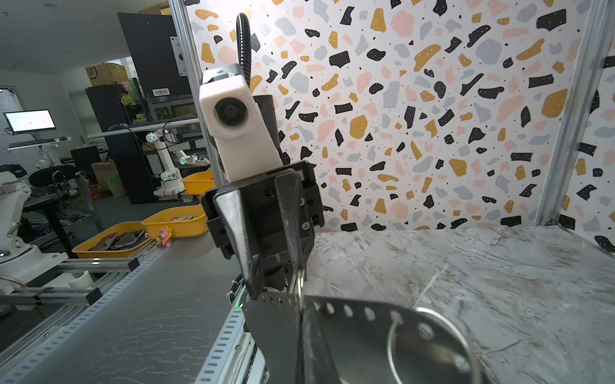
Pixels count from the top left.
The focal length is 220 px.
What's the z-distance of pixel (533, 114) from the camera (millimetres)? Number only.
580

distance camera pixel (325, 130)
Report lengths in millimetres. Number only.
684

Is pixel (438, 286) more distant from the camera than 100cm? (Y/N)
N

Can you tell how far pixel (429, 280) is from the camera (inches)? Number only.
18.8

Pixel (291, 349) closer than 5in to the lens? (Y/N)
Y

